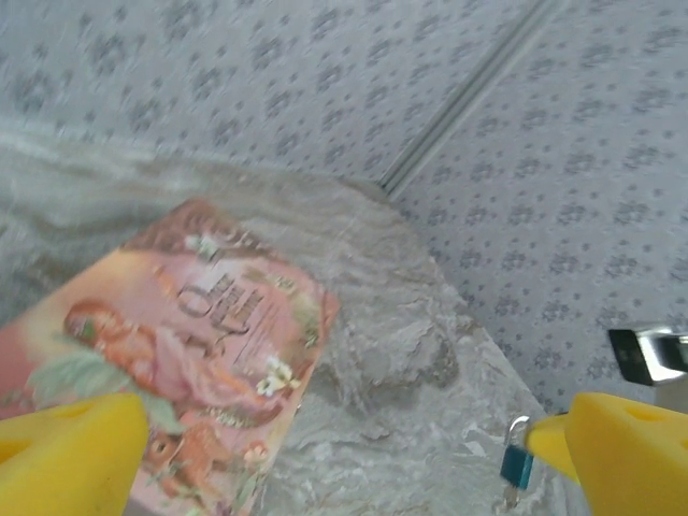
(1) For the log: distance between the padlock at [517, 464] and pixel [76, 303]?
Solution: Roughly 0.317 m.
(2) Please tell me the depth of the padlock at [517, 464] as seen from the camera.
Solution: Roughly 0.295 m.
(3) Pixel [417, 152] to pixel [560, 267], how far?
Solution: Roughly 0.367 m.
